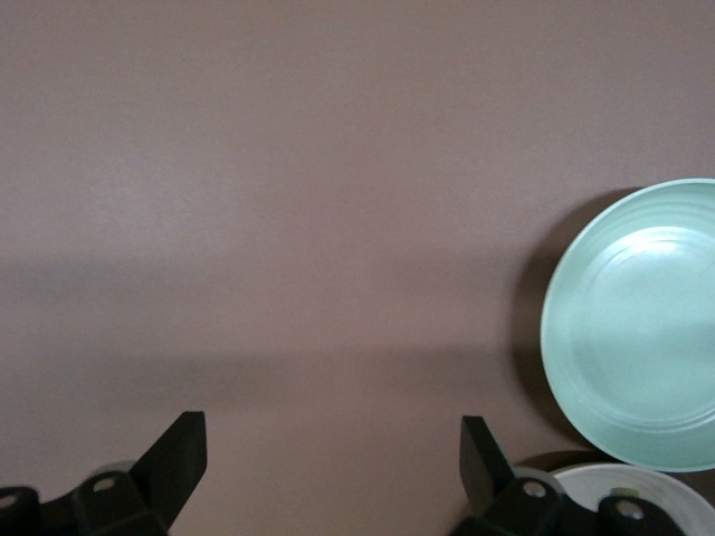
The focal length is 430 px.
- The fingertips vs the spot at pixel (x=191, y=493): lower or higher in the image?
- Higher
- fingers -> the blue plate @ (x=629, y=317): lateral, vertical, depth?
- Right 0.200 metres, up 0.018 metres and forward 0.142 metres
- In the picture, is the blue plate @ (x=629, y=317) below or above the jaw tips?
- Above
